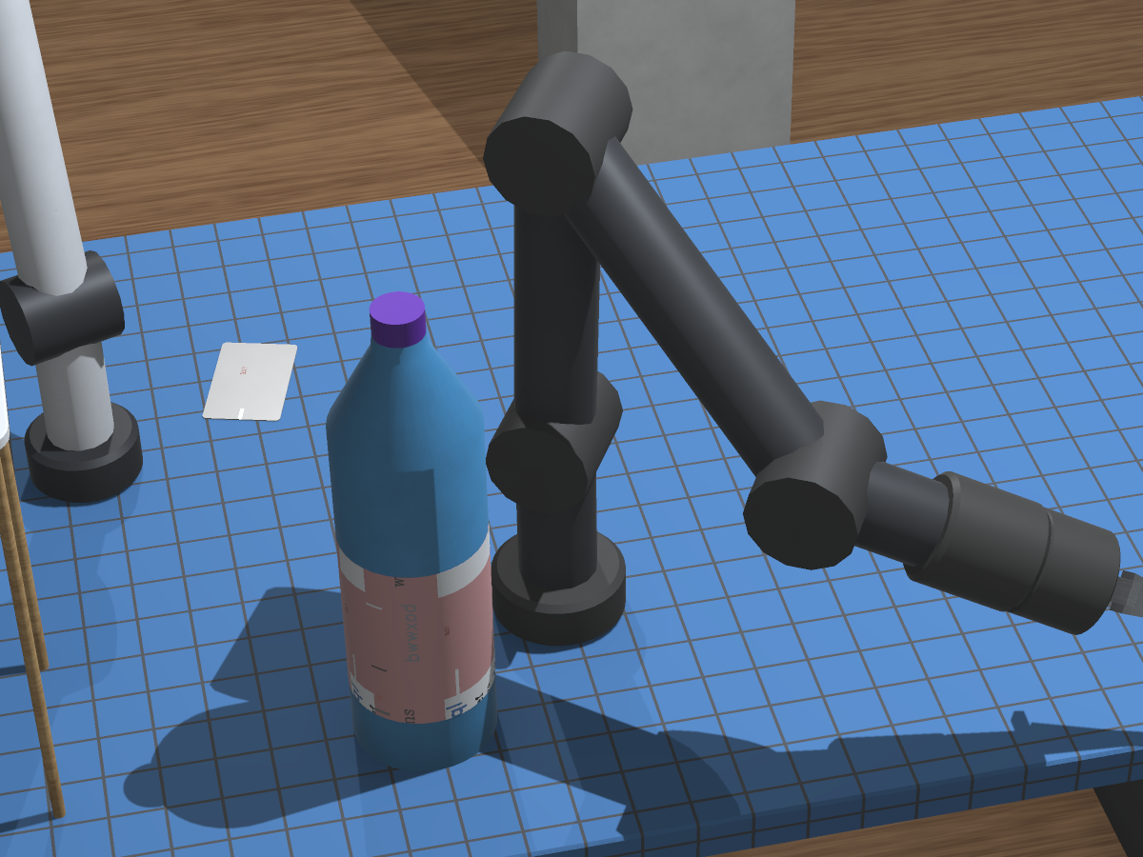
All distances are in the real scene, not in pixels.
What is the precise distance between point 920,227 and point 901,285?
76mm

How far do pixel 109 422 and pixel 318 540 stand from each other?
163 millimetres

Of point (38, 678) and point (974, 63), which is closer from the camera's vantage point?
point (38, 678)

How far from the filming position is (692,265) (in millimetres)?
1567

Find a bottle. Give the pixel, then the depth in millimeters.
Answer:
(412, 548), 1590 millimeters

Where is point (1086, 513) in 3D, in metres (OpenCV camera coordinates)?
(0.338, 0.056, 1.873)

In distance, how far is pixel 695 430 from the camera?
194.7cm

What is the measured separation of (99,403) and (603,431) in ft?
1.20

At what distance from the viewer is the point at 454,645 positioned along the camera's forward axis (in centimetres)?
164.5

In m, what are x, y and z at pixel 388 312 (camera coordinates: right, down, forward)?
(-0.099, -0.062, 1.536)

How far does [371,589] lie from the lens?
1.62 metres

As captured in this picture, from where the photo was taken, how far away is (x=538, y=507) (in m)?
1.72

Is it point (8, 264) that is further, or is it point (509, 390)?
point (8, 264)

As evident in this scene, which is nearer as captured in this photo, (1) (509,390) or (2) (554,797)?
(2) (554,797)

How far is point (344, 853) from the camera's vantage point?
5.416 ft

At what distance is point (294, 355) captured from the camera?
79.45 inches

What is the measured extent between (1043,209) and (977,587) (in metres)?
0.62

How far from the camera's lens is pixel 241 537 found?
1.87 meters
